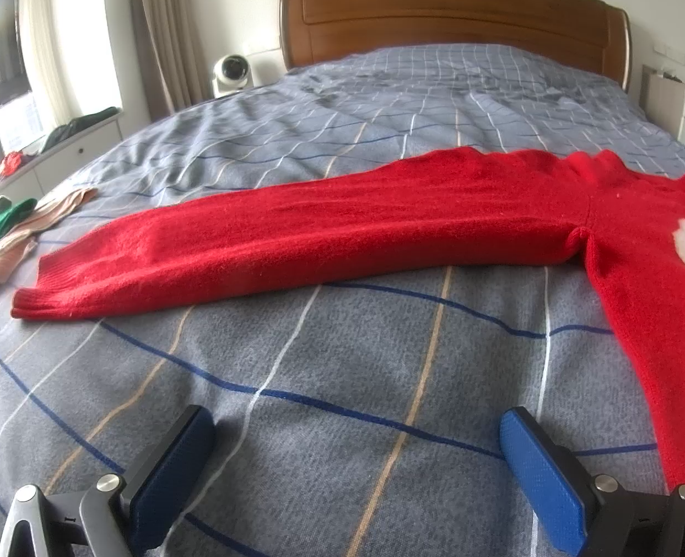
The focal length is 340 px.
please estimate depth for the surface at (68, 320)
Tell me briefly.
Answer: The depth at the surface at (68, 320) is 13.4 centimetres.
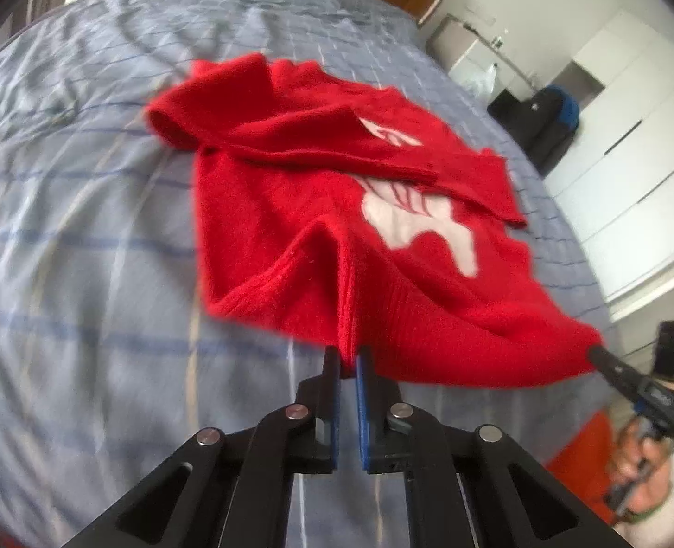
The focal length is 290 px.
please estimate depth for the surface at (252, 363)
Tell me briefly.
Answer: The depth at the surface at (252, 363) is 12.6 centimetres.
